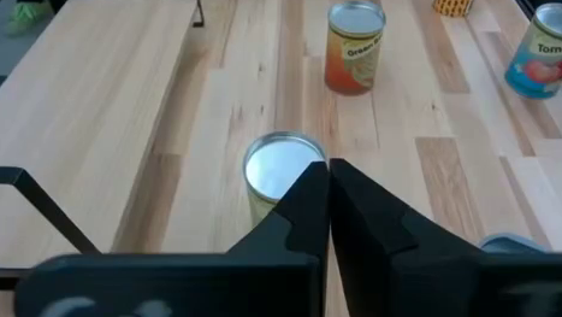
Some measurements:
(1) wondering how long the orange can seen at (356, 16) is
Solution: 4.4 inches, roughly.
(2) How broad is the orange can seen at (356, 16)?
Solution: I'd say 2.3 inches.
